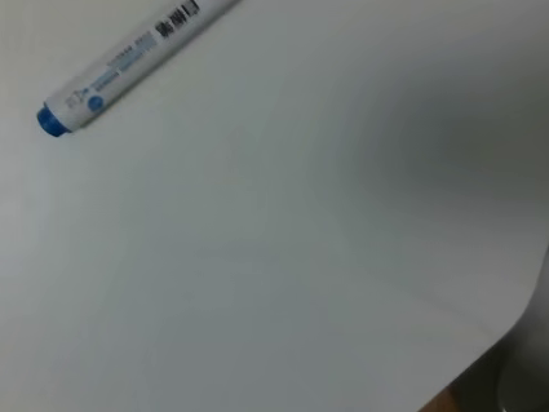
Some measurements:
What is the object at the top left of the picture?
It is a white marker pen with a blue end.
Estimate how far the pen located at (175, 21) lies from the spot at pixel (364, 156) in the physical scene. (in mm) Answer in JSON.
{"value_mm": 93}
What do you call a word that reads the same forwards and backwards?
A palindrome
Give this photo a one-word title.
Marker
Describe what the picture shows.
A white marker with a blue end lies on a plain, pale surface, with a blurry grey shape at the lower right edge.
